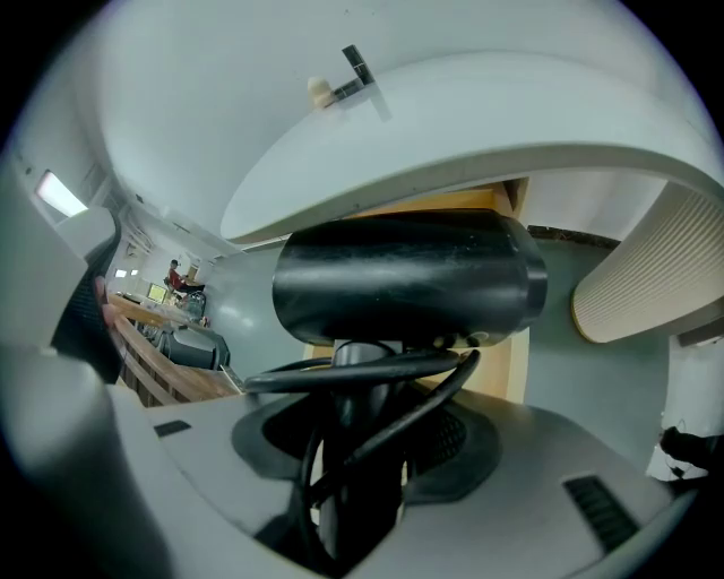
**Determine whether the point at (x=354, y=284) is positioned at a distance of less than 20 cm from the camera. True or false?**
true

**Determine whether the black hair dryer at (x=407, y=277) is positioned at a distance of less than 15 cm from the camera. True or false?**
true

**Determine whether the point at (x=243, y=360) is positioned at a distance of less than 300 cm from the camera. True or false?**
true

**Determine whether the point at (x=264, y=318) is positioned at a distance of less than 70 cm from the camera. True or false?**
false

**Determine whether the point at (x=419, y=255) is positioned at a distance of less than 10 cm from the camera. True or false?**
true

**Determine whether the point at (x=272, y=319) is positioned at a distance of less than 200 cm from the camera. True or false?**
true

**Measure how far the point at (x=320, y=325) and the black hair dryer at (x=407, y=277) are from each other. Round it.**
Close to 5 cm.

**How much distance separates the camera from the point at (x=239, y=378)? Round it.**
Depth: 131 cm.

